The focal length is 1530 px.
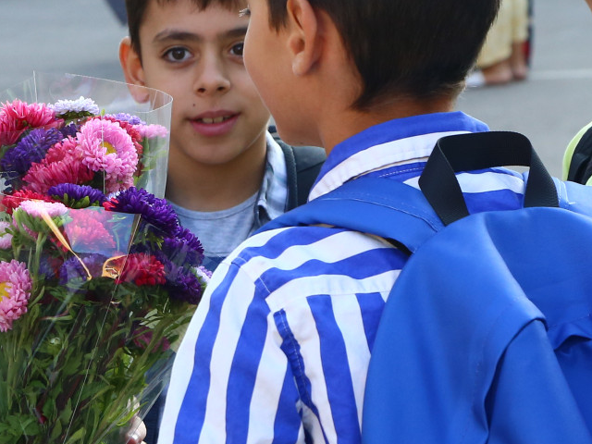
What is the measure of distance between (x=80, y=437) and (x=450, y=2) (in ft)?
2.31

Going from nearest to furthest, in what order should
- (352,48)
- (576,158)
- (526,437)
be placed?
(526,437) < (352,48) < (576,158)

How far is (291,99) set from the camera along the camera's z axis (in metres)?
1.88

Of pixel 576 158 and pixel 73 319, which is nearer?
pixel 73 319

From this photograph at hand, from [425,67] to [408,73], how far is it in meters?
0.02

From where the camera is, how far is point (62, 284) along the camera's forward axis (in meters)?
1.86

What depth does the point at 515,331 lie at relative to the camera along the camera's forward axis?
1528mm

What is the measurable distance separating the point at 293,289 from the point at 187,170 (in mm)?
1193

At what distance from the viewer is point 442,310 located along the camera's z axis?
157 centimetres

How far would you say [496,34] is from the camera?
976 centimetres

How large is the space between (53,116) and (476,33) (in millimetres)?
612

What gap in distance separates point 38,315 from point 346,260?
422 millimetres

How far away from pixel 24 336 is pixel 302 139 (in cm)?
43

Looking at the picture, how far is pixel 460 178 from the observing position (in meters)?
1.78

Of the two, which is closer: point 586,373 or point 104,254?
point 586,373

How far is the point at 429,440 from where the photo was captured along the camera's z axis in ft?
5.03

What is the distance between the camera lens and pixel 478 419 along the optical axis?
1.53 meters

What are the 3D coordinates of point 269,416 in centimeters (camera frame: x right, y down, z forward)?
(-3, 21, 165)

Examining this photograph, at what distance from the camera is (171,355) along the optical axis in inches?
79.0

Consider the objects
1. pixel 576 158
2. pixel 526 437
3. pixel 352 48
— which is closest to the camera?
pixel 526 437

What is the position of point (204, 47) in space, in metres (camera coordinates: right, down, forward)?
(-0.17, -0.32, 2.81)

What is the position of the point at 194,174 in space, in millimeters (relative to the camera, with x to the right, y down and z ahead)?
(-186, -88, 2814)
